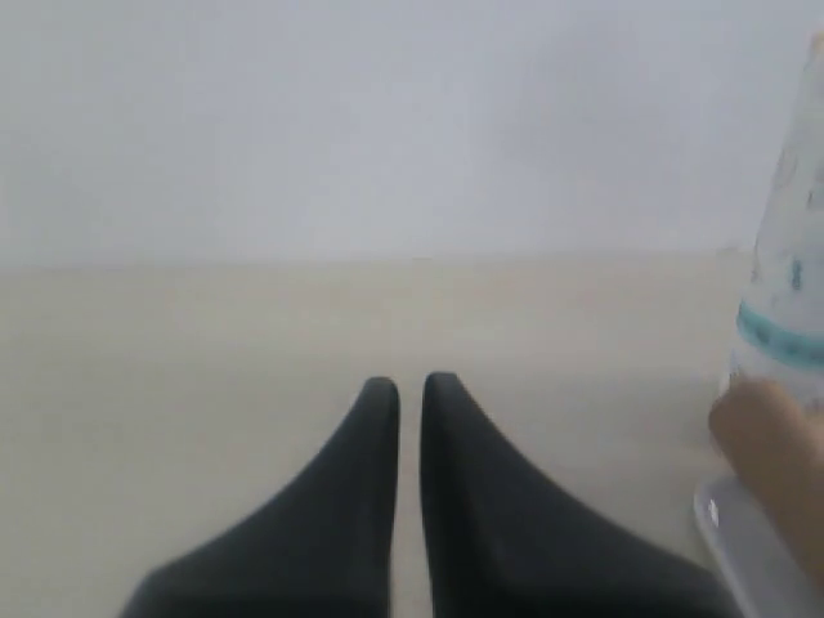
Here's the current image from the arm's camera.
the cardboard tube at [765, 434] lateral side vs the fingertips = right
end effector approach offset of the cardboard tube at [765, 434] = 19.5 cm
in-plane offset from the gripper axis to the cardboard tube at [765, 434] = 19.1 cm right and 12.8 cm down
